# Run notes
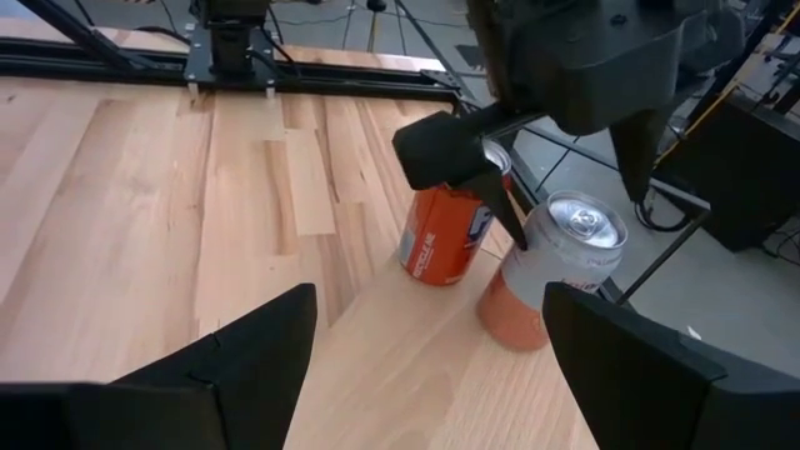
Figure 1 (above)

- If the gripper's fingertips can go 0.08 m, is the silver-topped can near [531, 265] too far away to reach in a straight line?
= yes
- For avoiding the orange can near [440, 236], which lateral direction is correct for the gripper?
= left
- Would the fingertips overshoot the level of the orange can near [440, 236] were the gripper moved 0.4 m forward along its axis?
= yes
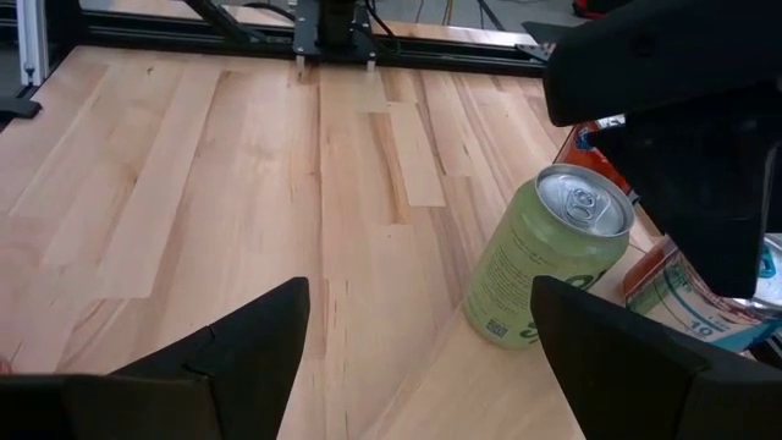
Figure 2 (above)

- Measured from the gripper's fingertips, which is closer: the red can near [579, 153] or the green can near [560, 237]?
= green can
